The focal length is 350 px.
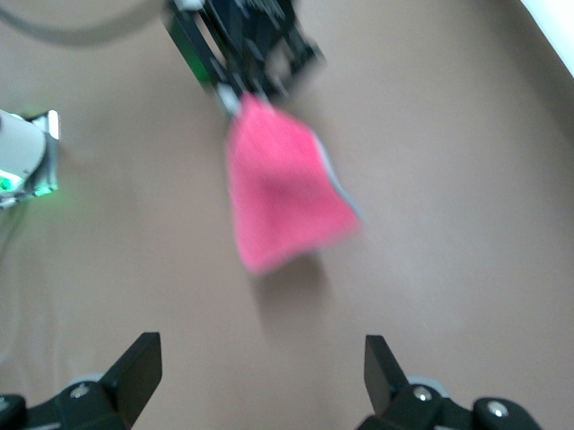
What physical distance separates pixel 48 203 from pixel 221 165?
1.206ft

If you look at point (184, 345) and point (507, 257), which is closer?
point (507, 257)

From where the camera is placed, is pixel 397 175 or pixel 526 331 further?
pixel 397 175

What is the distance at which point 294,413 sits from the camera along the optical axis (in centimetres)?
48.0

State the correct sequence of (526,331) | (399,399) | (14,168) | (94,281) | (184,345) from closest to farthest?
1. (399,399)
2. (526,331)
3. (184,345)
4. (94,281)
5. (14,168)

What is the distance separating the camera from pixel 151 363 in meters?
0.140

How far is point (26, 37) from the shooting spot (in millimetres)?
849

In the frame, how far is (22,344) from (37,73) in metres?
0.607

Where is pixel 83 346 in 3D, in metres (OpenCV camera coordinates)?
(-0.345, 0.219, 0.578)

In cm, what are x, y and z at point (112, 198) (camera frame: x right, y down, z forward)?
(-33.4, -3.4, 65.3)

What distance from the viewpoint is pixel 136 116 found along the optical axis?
69.8 centimetres

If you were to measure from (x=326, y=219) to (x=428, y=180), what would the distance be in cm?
20.3

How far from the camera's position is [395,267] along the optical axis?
0.508 meters

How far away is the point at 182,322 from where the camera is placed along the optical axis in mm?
553

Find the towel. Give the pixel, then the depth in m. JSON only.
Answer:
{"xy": [282, 184], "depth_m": 0.403}

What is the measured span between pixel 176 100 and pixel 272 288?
1.389 ft

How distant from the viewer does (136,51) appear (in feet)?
2.467

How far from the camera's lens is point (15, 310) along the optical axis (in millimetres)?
627
